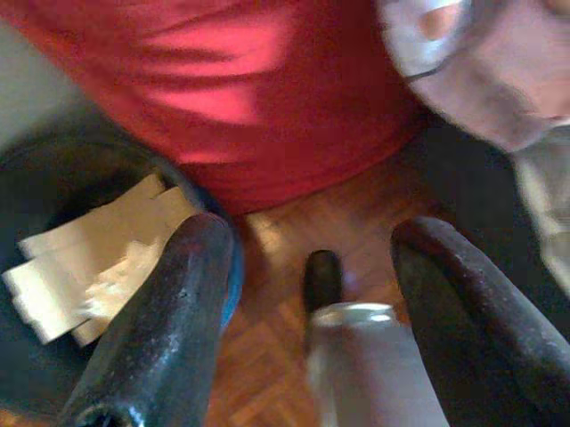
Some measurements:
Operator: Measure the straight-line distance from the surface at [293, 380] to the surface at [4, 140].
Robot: Approximately 538 mm
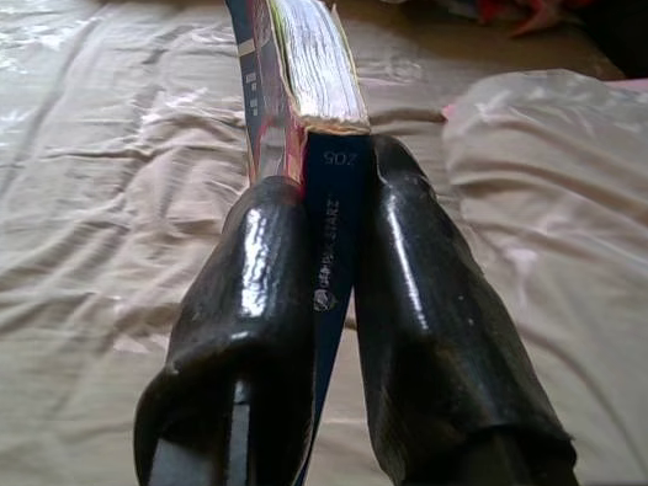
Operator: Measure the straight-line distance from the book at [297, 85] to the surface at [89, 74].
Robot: Approximately 799 mm
